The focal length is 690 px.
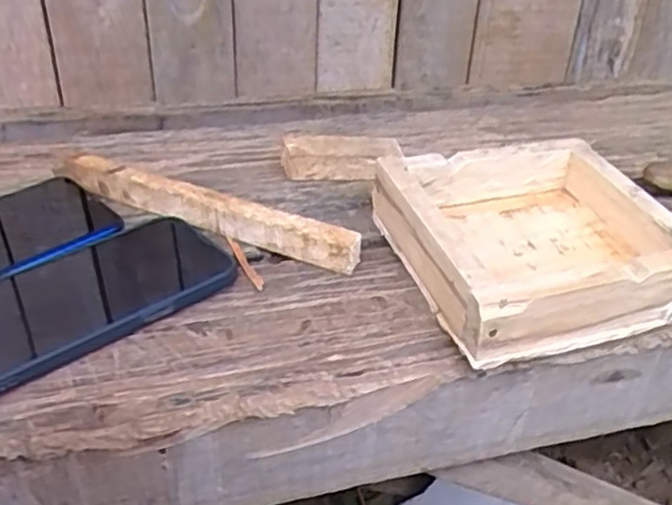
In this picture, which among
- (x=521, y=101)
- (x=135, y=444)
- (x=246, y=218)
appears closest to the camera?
(x=135, y=444)

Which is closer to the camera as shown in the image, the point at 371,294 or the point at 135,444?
the point at 135,444

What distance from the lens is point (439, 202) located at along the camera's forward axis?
0.440 meters

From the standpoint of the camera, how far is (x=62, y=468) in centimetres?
31.3

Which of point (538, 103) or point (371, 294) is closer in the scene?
point (371, 294)

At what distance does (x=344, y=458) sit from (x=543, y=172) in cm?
22.8

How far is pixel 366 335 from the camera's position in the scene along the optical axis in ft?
1.189

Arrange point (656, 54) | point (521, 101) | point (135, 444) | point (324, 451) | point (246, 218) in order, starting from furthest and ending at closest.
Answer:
1. point (656, 54)
2. point (521, 101)
3. point (246, 218)
4. point (324, 451)
5. point (135, 444)

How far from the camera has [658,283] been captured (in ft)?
1.131

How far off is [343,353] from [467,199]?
15.0 centimetres

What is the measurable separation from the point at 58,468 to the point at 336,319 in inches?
5.81

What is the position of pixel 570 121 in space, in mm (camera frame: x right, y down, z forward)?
(207, -115, 602)

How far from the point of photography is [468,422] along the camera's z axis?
374 millimetres

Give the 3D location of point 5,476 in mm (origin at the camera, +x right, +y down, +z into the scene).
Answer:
(-142, 97, 307)

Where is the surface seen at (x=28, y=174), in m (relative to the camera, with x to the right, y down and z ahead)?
(-0.217, -0.055, 0.498)

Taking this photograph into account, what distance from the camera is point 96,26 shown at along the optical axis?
64.2cm

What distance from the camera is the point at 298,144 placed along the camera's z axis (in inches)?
18.83

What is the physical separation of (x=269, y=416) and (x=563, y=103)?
44.5 cm

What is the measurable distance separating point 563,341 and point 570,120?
32.0cm

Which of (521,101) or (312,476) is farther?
(521,101)

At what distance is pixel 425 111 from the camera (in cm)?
60.5

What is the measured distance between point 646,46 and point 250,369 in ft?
2.029

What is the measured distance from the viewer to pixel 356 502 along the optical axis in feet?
3.209
